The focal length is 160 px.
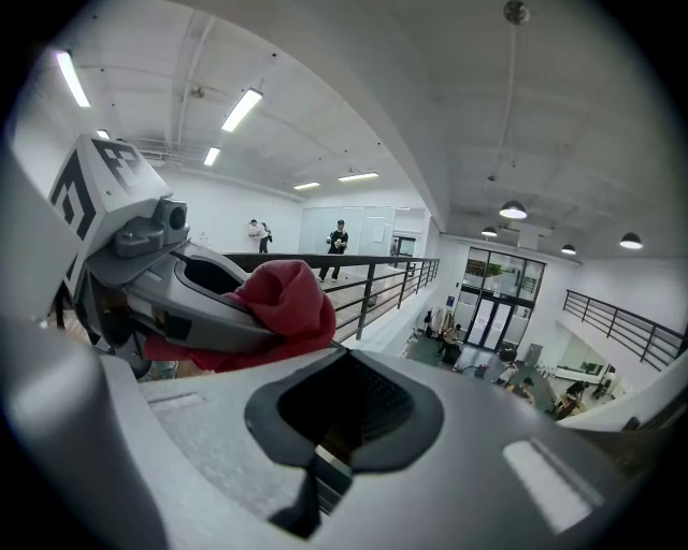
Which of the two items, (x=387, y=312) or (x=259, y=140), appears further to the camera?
(x=259, y=140)

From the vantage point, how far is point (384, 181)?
4.682 meters

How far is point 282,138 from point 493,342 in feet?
34.948

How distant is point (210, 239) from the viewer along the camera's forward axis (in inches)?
170.50

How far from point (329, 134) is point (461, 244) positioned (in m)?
6.147

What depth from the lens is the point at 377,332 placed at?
69.37 inches

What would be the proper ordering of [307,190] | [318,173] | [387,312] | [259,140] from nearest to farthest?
[387,312], [259,140], [318,173], [307,190]

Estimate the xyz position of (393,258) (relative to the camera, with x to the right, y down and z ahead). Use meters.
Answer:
(0.504, -0.157, 1.839)

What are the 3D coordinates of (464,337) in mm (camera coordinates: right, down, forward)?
(5198, 3010, 6182)

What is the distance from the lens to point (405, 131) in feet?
3.896

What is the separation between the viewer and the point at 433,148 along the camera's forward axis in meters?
2.037

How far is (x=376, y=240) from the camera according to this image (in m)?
4.823

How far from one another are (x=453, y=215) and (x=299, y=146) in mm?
6088

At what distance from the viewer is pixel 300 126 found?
111.65 inches

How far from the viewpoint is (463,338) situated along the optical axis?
620.8 centimetres

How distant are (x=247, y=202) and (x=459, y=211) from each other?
813.5 centimetres
